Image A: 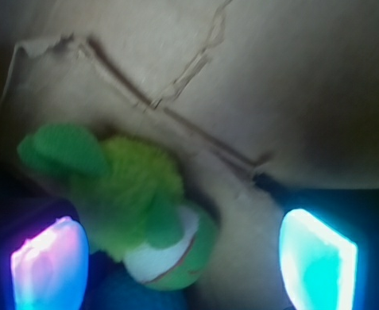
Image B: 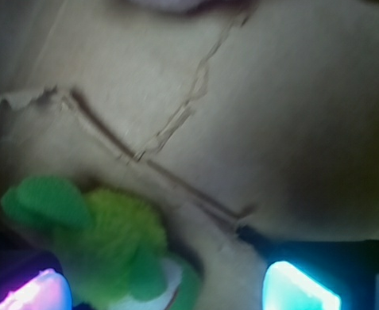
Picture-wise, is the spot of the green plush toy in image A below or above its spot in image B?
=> above
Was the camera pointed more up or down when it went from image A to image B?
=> up
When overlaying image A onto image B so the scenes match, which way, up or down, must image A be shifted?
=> down
